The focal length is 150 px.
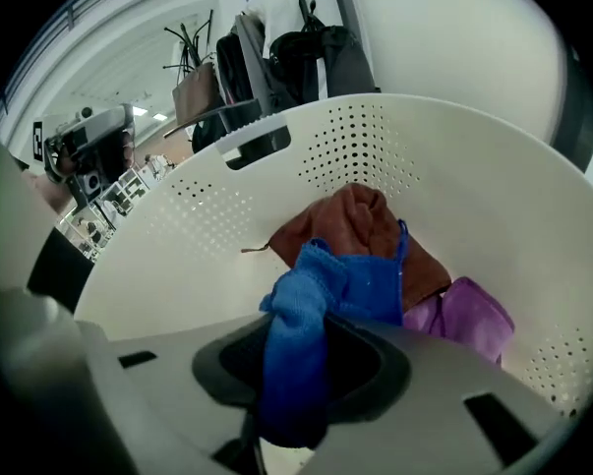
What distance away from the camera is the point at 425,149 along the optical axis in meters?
0.085

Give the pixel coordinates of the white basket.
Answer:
(183, 236)

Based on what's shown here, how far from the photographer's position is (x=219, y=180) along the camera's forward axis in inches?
5.59

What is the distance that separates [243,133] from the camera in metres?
0.124

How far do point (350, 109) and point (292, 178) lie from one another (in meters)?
0.102

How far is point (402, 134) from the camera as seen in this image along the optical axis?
3.87 inches

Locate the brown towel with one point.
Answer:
(347, 222)

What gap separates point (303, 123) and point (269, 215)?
0.374 feet

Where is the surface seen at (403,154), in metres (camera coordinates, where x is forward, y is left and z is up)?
(0.109, -0.099, 0.078)

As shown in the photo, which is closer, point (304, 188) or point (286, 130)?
point (286, 130)

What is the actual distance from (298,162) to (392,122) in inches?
4.11

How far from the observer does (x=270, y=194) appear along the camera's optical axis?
17.2cm

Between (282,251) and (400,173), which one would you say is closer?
(400,173)

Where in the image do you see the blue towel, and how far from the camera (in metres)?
[312,306], 0.096 metres

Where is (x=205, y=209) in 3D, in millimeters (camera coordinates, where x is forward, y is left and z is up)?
(155, 105, 32)

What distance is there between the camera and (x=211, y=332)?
0.066 metres

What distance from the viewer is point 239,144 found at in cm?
12.8

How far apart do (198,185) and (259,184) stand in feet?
0.216

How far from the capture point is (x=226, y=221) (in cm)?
17.3
